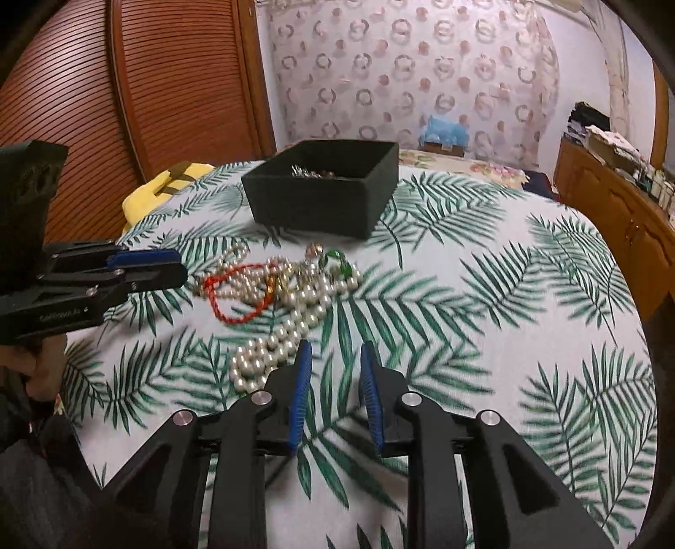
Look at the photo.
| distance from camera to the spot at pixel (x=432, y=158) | 45 in. |
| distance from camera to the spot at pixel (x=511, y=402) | 4 in. |
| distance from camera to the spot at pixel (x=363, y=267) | 8 in. |
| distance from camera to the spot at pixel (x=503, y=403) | 4 in. |
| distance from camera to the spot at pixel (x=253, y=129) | 47 in. |
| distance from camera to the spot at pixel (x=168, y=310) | 7 in. |
